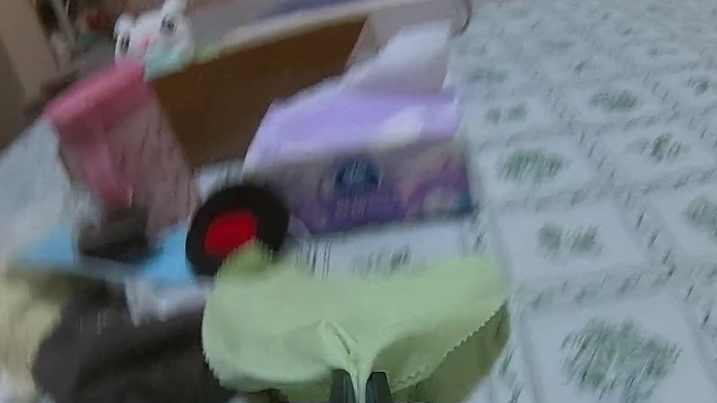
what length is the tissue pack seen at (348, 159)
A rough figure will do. 133 millimetres
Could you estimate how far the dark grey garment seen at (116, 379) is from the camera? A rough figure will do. 223 millimetres
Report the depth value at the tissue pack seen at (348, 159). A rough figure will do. 289 millimetres
